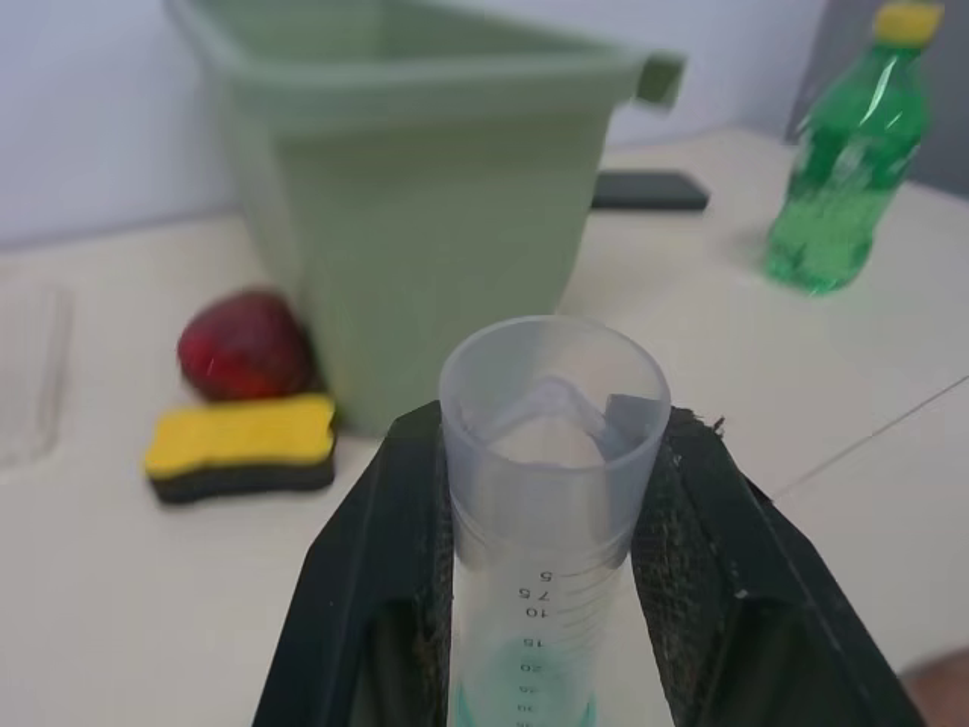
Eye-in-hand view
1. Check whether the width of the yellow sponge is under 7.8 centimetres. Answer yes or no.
Yes.
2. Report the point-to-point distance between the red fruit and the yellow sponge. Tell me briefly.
About 4.4 centimetres, straight-line.
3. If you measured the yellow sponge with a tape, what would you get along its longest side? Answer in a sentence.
It's 7.1 centimetres long.
